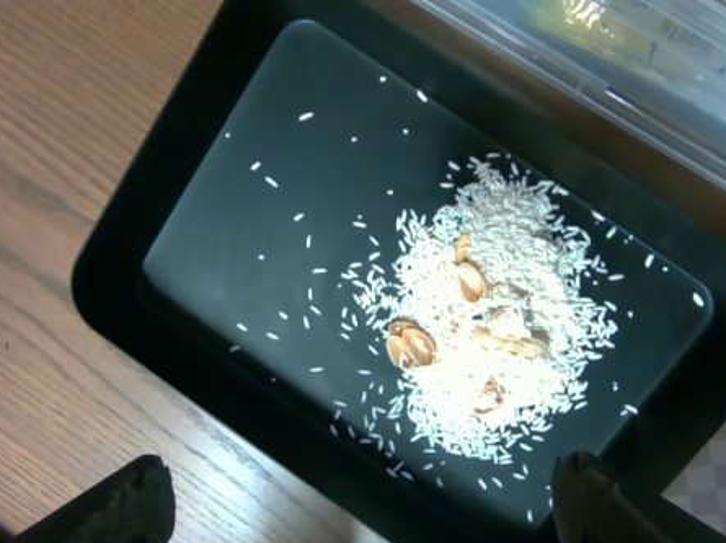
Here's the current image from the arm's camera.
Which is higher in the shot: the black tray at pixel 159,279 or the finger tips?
the black tray at pixel 159,279
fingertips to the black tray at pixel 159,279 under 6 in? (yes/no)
no
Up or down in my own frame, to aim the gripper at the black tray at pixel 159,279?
down
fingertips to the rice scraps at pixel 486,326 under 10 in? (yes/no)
yes
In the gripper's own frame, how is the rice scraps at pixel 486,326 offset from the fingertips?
right: 2.5 in, then down: 2.1 in, then forward: 5.9 in
